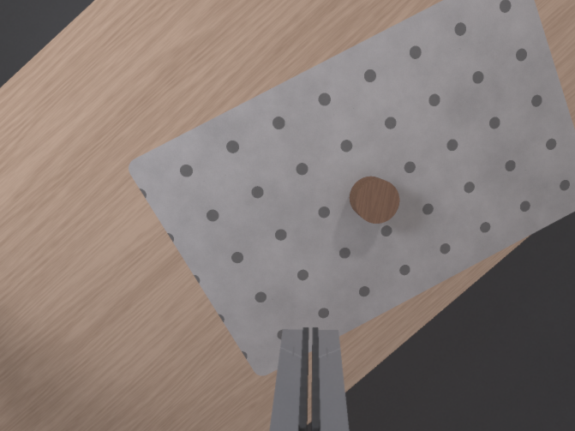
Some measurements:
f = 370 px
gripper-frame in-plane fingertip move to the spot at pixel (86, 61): 22.7cm left, 9.3cm up
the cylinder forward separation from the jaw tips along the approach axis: 30.8cm
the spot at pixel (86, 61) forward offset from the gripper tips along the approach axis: 31.4cm
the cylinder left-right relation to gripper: Right
